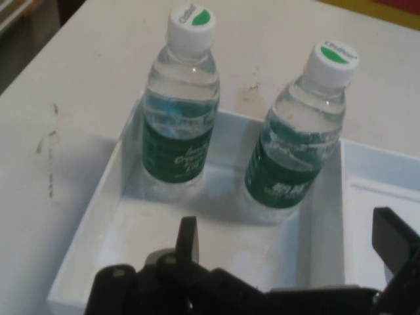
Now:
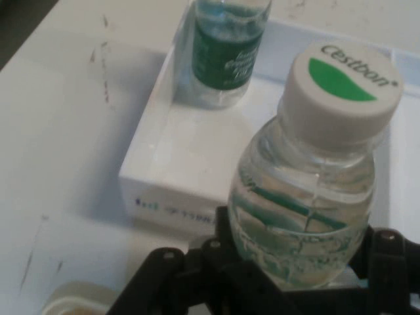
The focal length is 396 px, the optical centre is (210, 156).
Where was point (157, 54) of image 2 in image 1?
[108, 142]
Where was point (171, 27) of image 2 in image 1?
[124, 114]
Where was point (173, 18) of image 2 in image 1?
[127, 105]
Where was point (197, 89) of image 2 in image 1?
[148, 181]
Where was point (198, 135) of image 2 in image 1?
[149, 230]
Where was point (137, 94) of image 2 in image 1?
[84, 185]
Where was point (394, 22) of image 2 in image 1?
hidden
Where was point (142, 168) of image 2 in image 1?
[82, 275]
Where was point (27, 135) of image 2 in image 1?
out of view
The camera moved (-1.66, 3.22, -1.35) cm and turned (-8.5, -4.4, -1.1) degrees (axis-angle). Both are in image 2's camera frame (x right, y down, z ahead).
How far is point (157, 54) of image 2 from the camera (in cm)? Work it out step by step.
Same point in image 1: (108, 142)
Lens distortion: small
Corrected for the turn = (108, 142) rotated by (8.5, 4.4, 1.1) degrees = (139, 81)
Parallax in y = 81 - 54 = 27 px
Pixels from centre = 81 - 156 = -75 px
Depth = (focal length * move down - pixels from centre * move ahead) / parallax = (396 * 3.22 - (-75) * (-1.35)) / 27 = (1275.12 - 101.25) / 27 = 1173.87 / 27 = 43.5 cm
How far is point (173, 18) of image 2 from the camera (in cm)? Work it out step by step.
Same point in image 1: (127, 105)
Lens distortion: small
Corrected for the turn = (127, 105) rotated by (8.5, 4.4, 1.1) degrees = (158, 43)
Parallax in y = 43 - 18 = 25 px
Pixels from centre = 43 - 156 = -113 px
Depth = (focal length * move down - pixels from centre * move ahead) / parallax = (396 * 3.22 - (-113) * (-1.35)) / 25 = (1275.12 - 152.55) / 25 = 1122.57 / 25 = 44.9 cm
